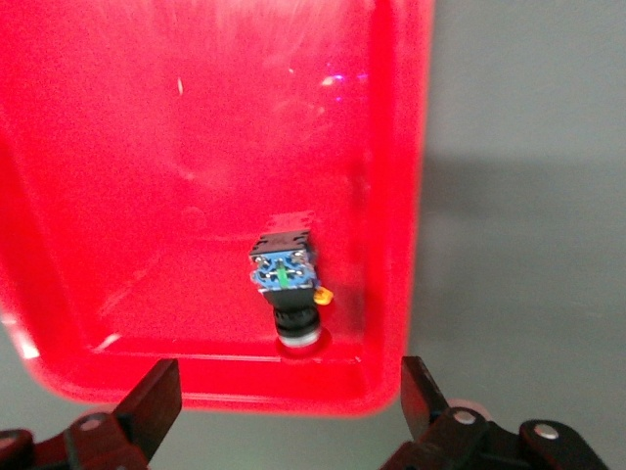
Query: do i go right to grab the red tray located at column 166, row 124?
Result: no
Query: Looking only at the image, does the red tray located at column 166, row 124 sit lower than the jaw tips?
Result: no
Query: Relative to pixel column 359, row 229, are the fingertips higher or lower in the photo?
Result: lower
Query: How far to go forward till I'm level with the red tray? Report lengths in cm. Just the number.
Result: 6.3
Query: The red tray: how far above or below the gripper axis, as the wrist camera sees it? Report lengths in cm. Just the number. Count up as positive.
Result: 12.3
